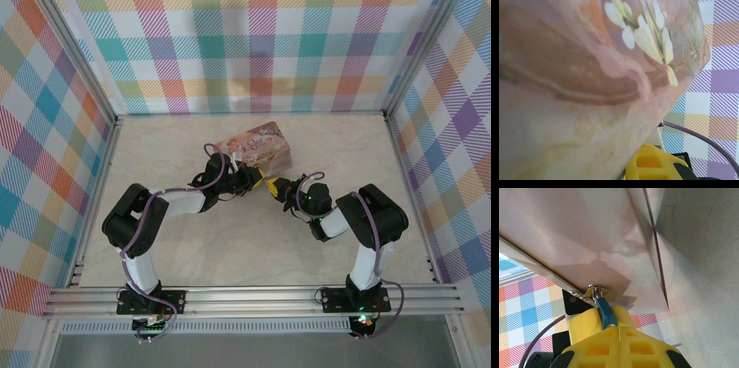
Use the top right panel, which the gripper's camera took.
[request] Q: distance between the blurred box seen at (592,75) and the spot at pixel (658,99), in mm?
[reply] 35
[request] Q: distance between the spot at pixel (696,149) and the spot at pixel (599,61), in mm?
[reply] 676
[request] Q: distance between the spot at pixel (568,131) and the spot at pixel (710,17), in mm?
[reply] 710
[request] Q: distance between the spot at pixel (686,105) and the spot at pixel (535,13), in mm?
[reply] 648
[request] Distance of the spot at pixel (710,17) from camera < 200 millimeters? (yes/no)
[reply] No
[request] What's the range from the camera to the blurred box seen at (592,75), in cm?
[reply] 4.9
